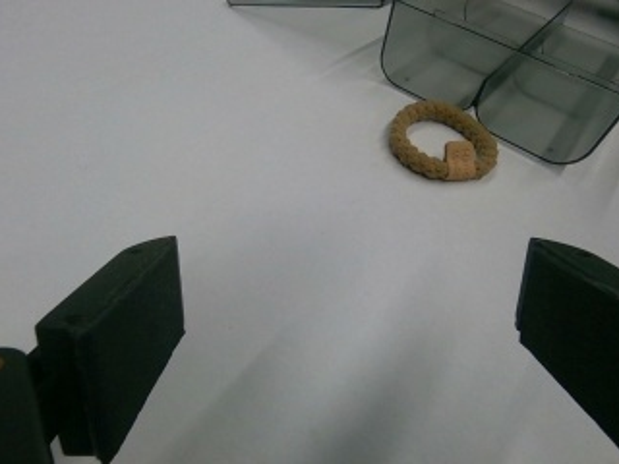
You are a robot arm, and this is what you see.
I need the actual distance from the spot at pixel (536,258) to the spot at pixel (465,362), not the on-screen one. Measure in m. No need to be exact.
0.06m
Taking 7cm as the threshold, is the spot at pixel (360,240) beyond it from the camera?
yes
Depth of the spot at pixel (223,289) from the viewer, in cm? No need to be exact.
14cm
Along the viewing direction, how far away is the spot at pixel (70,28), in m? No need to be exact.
0.24m
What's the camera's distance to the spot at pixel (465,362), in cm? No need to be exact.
13cm
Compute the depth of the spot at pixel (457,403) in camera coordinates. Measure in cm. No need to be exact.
12cm
